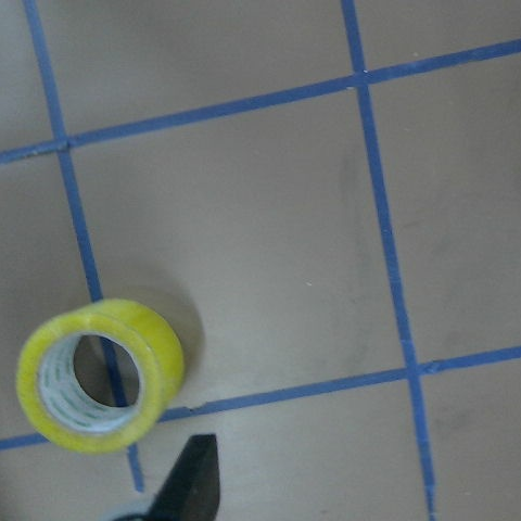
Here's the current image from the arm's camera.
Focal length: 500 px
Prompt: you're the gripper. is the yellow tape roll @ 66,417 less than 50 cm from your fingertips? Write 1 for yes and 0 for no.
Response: 1

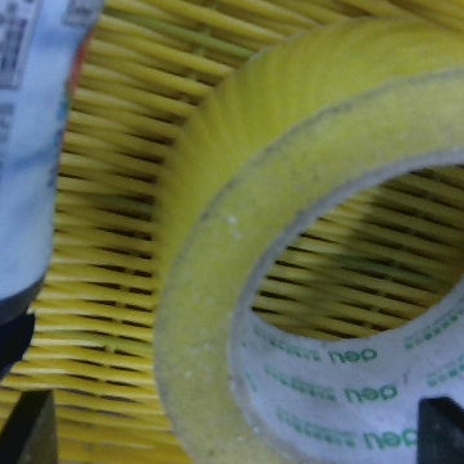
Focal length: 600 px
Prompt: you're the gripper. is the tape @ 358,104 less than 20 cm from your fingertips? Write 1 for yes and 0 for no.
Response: 1

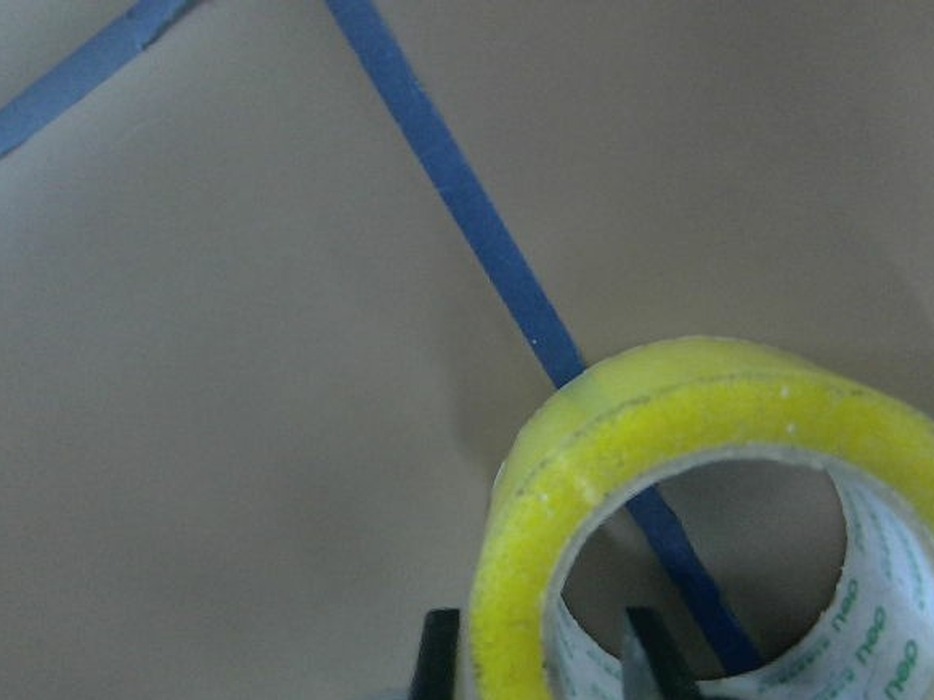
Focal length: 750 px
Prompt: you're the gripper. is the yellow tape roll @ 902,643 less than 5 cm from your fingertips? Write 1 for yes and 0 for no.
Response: 0

